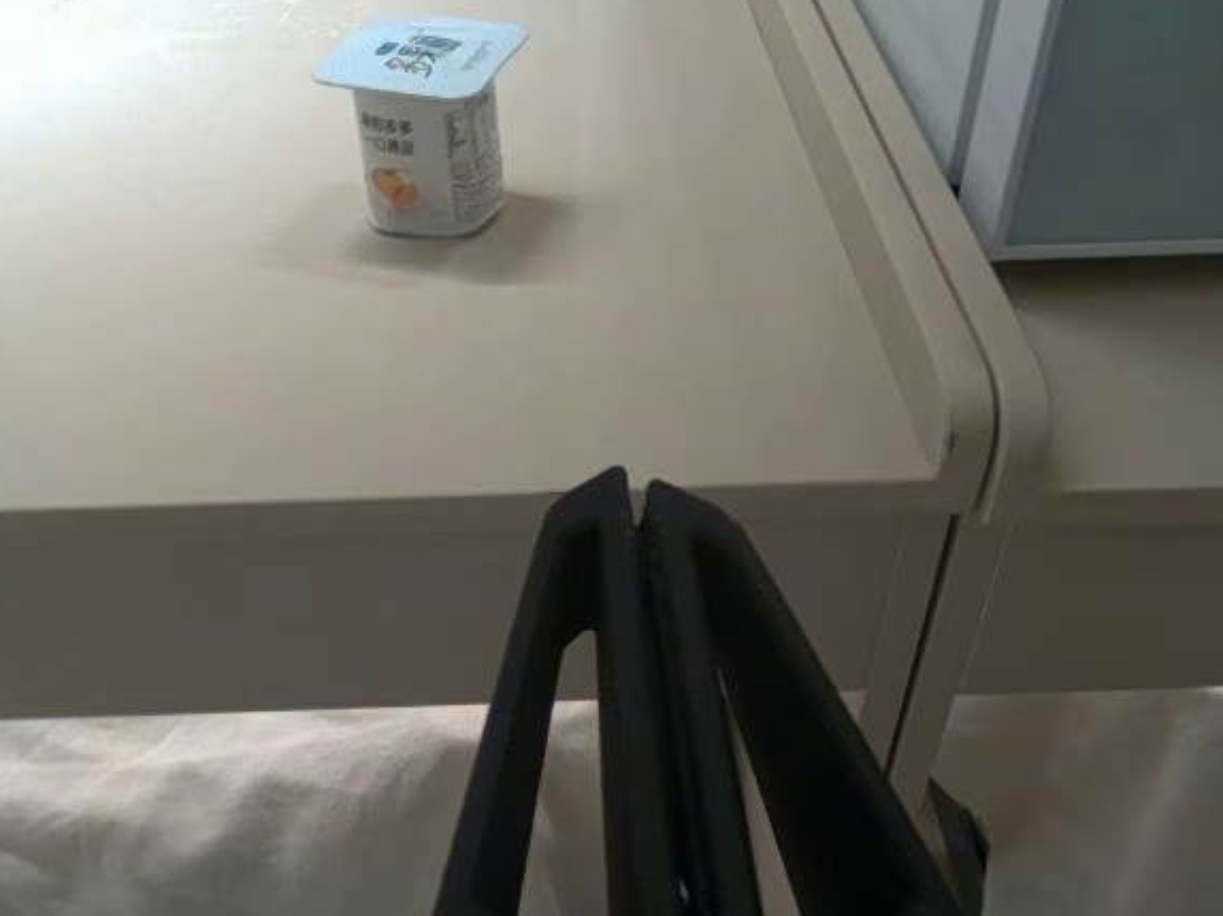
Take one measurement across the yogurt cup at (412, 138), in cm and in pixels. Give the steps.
Physical size ≈ 7.7 cm
Endpoints: (404, 235), (424, 17)
Apparent size = √((424 - 404)² + (235 - 17)²) = 219 px
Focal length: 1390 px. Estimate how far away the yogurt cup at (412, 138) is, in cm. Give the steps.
Distance = focal length × physical size / apparent size = 1390 × 7.7 / 219 = 48.9 cm
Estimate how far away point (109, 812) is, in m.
0.723
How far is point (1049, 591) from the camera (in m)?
0.444
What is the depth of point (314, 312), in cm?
47.8
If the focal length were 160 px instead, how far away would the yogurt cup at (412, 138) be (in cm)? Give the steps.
Distance = focal length × physical size / apparent size = 160 × 7.7 / 219 = 5.6 cm
